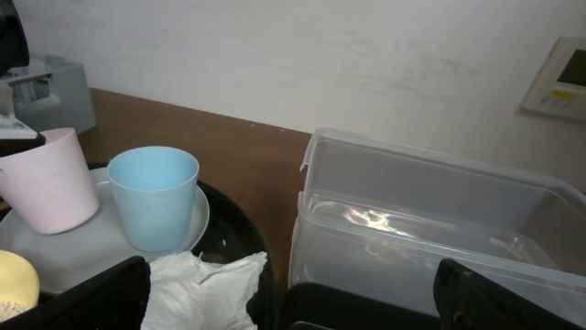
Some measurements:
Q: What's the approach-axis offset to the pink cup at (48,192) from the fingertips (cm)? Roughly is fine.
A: Estimated 14 centimetres.
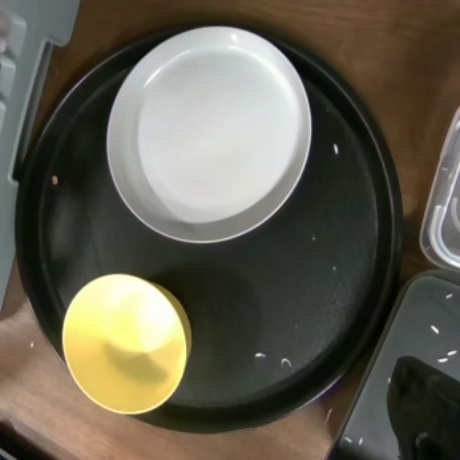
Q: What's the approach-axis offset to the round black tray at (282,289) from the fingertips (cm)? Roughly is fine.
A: Estimated 24 centimetres.
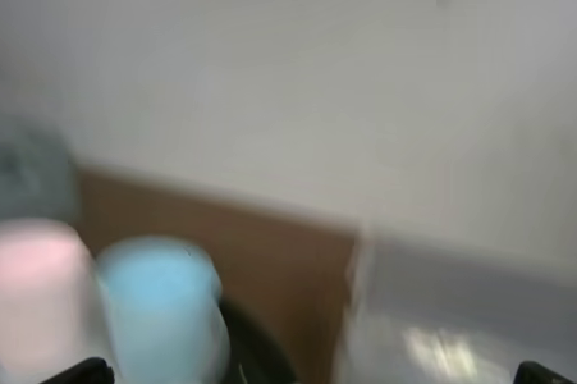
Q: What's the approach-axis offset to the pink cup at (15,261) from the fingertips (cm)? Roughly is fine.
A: Estimated 19 centimetres.
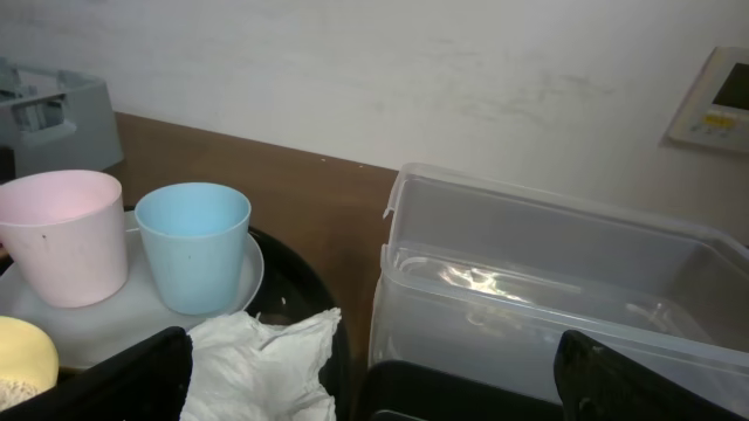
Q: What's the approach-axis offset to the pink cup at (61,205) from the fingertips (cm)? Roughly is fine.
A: Estimated 18 centimetres.
